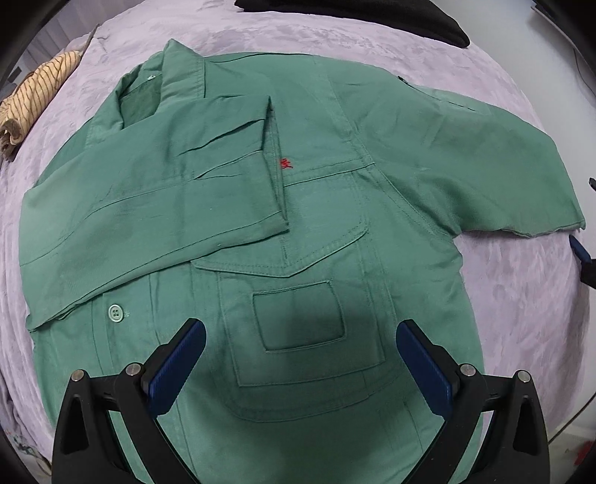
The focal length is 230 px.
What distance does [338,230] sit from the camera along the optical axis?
0.159 meters

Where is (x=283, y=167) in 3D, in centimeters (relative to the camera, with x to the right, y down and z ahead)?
(-1.3, -6.5, 16.7)

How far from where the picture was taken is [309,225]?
16.0 centimetres

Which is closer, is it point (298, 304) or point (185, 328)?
point (185, 328)

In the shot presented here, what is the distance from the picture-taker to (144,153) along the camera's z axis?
0.522 feet

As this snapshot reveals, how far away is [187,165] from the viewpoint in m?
0.163

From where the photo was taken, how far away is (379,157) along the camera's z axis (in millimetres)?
166

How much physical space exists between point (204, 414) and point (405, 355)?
0.458 ft

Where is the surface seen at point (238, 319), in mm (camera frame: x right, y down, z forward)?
(-42, 45, 147)

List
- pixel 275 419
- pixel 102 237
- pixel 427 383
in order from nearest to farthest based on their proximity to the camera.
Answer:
pixel 427 383, pixel 275 419, pixel 102 237

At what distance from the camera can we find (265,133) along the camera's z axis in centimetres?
17.0

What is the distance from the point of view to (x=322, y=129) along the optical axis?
16.9 centimetres

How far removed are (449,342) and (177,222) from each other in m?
0.229

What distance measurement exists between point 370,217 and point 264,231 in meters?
0.076

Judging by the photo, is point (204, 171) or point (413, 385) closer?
point (413, 385)

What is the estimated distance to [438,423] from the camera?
4.95 inches

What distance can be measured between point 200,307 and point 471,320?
20.7cm

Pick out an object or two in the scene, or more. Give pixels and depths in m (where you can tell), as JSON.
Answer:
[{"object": "green work shirt", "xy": [317, 208], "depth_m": 0.162}, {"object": "striped cream cloth", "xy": [33, 100]}, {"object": "lilac bedspread", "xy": [522, 298]}, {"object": "chest pocket", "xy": [298, 317], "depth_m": 0.150}, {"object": "black garment", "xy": [372, 14]}]
